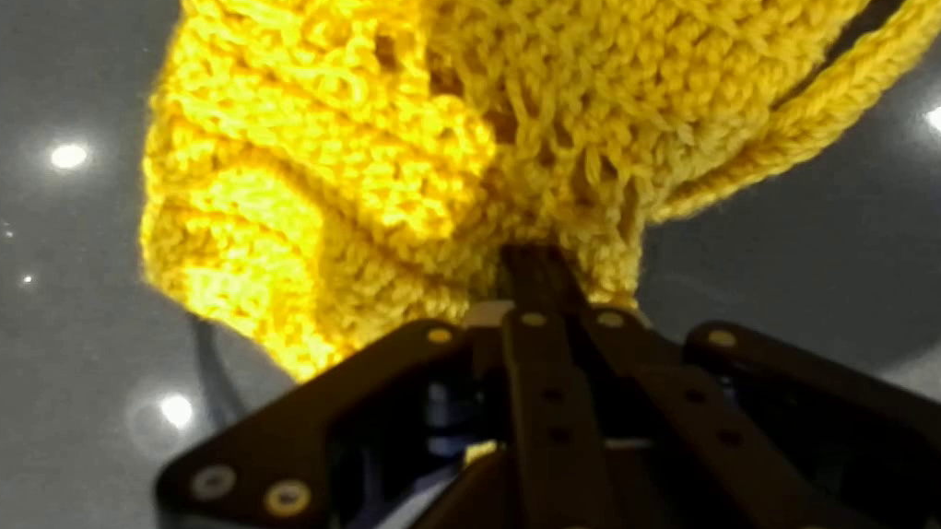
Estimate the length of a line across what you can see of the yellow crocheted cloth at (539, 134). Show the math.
Physical size ≈ 17.0 cm
Opposite edges: (149, 134), (839, 134)
Size in pixels = 839 − 149 = 690 px
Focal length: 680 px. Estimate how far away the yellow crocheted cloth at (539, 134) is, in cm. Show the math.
Depth = focal length × physical size / size in pixels = 680 × 17.0 / 690 = 16.8 cm
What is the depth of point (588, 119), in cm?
15.3
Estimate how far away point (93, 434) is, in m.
0.249
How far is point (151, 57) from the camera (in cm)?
20.8
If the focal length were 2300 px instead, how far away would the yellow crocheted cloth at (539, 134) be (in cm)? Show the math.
Depth = focal length × physical size / size in pixels = 2300 × 17.0 / 690 = 56.7 cm
